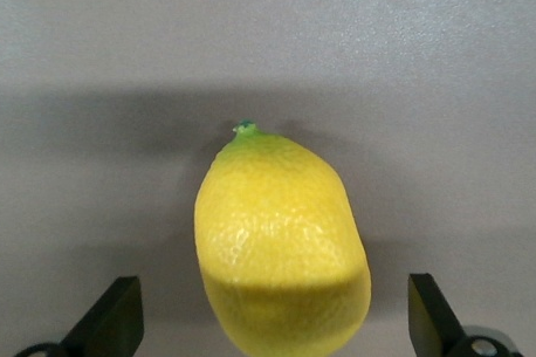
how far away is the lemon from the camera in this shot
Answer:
approx. 14.5 cm
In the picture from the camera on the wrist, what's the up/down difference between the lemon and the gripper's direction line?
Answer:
up: 1.4 cm
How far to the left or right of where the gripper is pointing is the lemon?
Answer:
right: 0.4 cm
